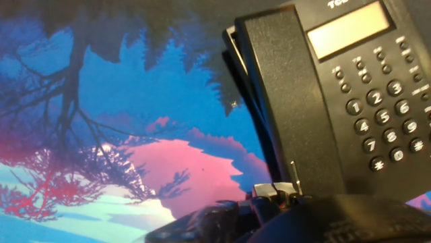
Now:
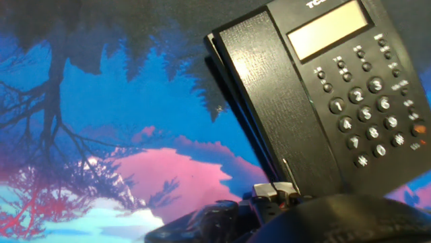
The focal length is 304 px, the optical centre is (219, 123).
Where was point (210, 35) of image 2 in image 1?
[230, 29]
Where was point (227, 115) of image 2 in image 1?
[242, 110]
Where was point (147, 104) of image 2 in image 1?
[162, 94]
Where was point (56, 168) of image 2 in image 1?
[71, 152]
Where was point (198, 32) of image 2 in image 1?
[217, 27]
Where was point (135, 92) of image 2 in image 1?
[151, 82]
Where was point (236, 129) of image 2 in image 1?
[250, 125]
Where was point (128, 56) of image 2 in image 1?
[147, 46]
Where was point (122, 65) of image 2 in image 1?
[141, 55]
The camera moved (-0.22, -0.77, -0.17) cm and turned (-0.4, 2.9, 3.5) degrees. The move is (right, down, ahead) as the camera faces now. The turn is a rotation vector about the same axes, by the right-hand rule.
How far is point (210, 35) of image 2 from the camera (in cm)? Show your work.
Match in image 1: (230, 29)
Lens distortion: small
With the camera's turn undone = (230, 29) rotated by (0.4, -2.9, -3.5) degrees = (209, 27)
Shift in y = 27 - 35 = -8 px, too small to triangulate
Estimated depth ≈ 26.9 cm
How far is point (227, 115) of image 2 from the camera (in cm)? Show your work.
Match in image 1: (242, 110)
Lens distortion: small
With the camera's turn undone = (242, 110) rotated by (0.4, -2.9, -3.5) degrees = (226, 107)
Shift in y = 107 - 115 = -8 px, too small to triangulate
Estimated depth ≈ 31.4 cm
